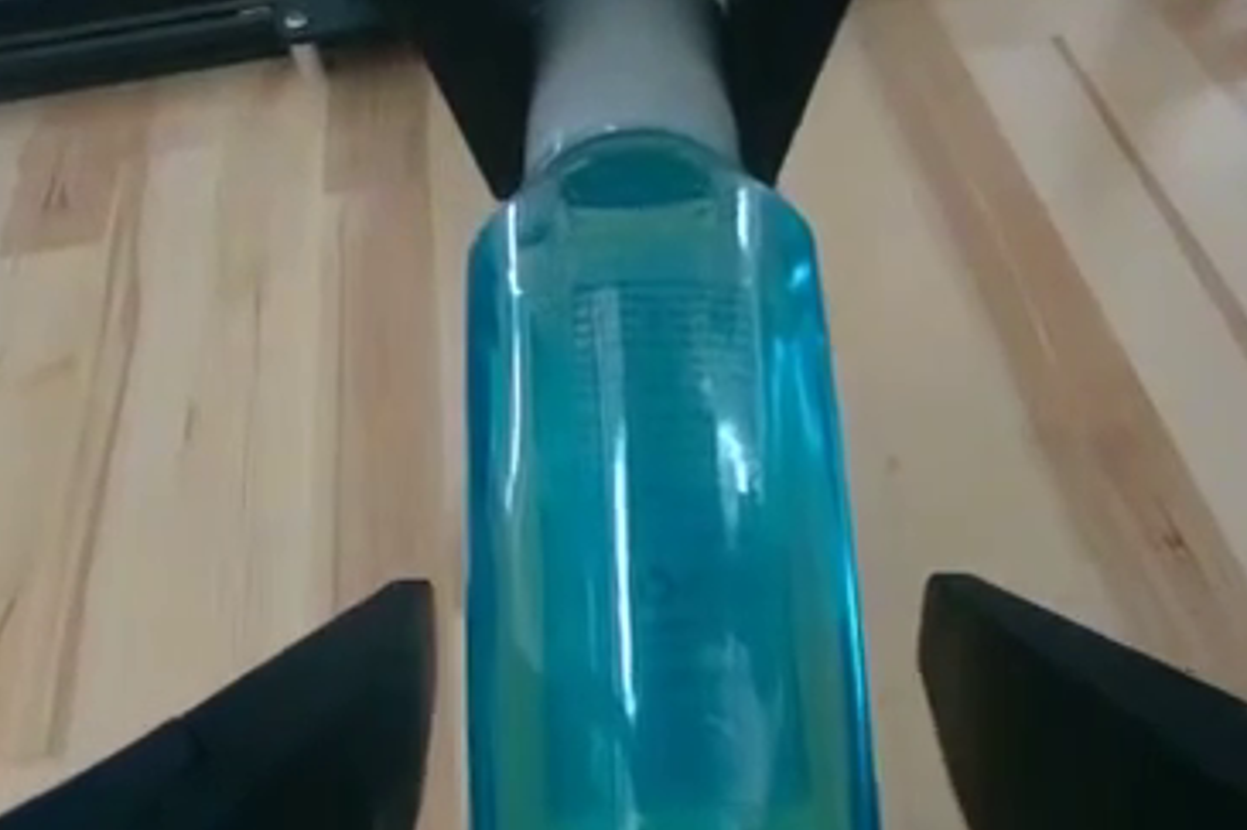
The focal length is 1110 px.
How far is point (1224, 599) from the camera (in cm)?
30.2
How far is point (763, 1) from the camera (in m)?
0.106
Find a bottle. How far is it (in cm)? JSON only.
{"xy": [671, 722], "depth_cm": 8.9}
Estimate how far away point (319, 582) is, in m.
0.333
